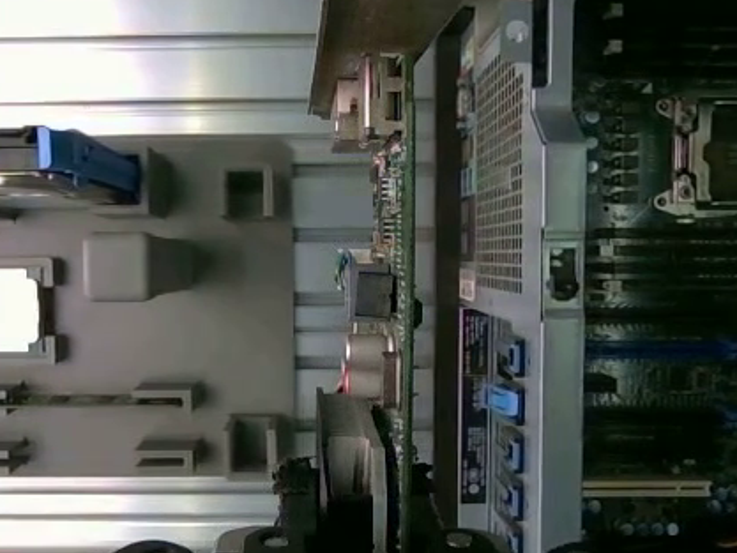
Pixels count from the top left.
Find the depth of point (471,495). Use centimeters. about 42.7cm
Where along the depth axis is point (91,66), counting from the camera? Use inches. about 16.5in
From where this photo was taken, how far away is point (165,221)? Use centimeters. about 42.0cm
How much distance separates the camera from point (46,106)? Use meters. about 0.419m
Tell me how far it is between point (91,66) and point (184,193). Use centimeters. about 9.9cm
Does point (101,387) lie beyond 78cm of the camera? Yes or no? no
